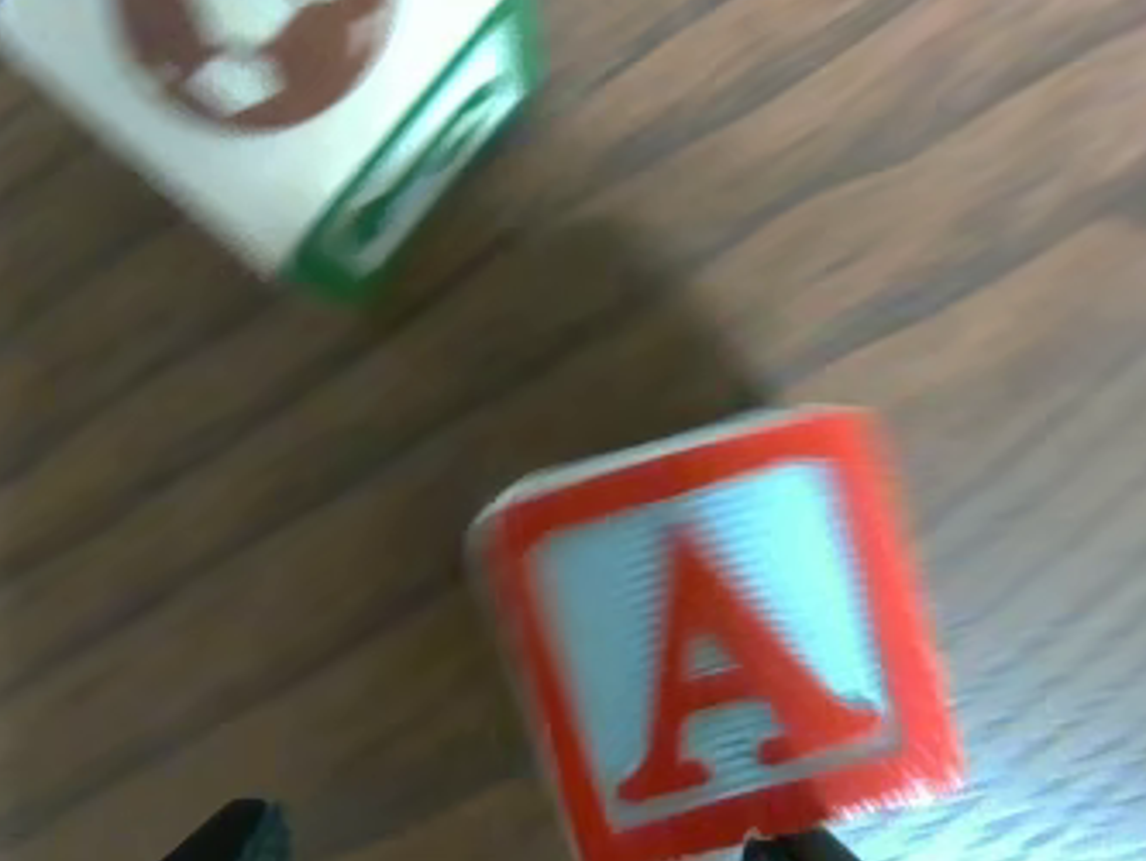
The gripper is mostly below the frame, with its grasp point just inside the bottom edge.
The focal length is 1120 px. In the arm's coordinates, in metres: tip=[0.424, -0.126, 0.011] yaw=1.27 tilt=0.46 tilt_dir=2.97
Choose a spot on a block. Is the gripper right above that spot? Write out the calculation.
Block: pixel (690, 563)
Where the gripper would land: (507, 792)
Error right in the picture ~ 0.015 m
Error up in the picture ~ 0.027 m
Picture right, in the arm's axes = (cos(yaw), sin(yaw)) = (cos(1.27), sin(1.27)) = (0.296, 0.955)
Picture up, in the arm's axes = (-sin(yaw), cos(yaw)) = (-0.955, 0.296)
Move = error right * picture right + error up * picture up = 0.015 * (0.296, 0.955) + 0.027 * (-0.955, 0.296) = (-0.021, 0.022) m
New position = tip + move = (0.424, -0.126) + (-0.021, 0.022) = (0.403, -0.104) m
Distance to move = sqrt((-0.021)**2 + 0.022**2) = 0.030 m
Lined up (within 0.02 m)? 0.030 >= 0.02, so no
